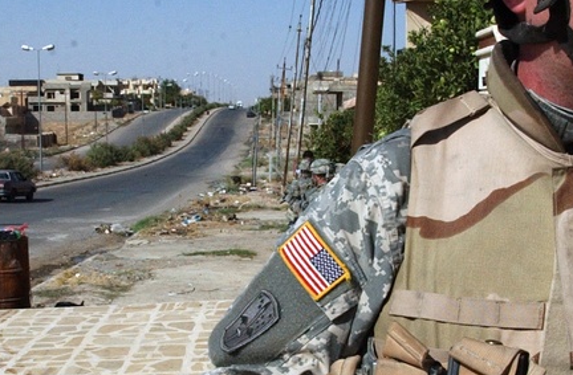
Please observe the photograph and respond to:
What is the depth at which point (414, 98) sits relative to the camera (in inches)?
493

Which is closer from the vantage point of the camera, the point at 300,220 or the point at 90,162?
the point at 300,220

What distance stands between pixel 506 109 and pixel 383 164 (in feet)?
0.69

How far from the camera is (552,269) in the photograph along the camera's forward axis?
1.32m

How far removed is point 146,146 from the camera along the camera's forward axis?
214 feet

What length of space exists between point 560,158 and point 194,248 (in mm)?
13926

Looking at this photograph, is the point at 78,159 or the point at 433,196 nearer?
the point at 433,196

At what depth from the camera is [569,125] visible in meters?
1.40

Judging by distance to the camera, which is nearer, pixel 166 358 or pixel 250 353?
pixel 250 353

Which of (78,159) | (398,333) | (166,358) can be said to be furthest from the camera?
(78,159)

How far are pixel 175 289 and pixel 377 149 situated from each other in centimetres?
950

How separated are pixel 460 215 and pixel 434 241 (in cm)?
6

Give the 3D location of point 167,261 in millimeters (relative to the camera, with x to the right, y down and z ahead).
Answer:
(-1713, 1076, 13448)

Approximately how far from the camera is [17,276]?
9043mm

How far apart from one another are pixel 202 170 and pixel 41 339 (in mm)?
42586

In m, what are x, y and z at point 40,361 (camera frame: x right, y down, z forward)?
(-1.86, 1.31, 6.97)

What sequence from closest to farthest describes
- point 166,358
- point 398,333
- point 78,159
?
1. point 398,333
2. point 166,358
3. point 78,159

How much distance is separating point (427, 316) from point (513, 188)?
0.75ft

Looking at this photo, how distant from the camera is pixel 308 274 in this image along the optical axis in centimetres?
135

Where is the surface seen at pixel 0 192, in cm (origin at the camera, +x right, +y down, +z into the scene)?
(-880, 18, 2884)

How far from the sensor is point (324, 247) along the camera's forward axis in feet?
4.46

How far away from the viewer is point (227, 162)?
57.3m

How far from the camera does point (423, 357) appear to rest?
129 centimetres
